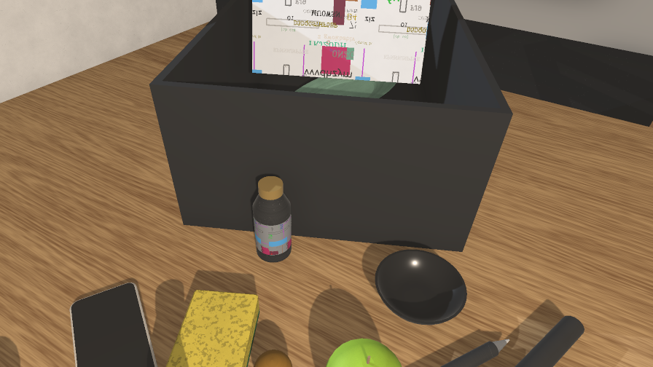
If I'm looking through this camera, how far away is the bowl at <420, 287>? Roughly is fine.
Answer: About 530 millimetres.
The surface at <355, 166> or the surface at <417, 46>, which one's closer?
Answer: Pretty sure it's the surface at <355, 166>.
Which of the two, the surface at <142, 76> or the surface at <216, 356>, is further from the camera?
Answer: The surface at <142, 76> is farther.
distance camera the surface at <114, 208>
Roughly is fine.
Answer: About 624 millimetres.
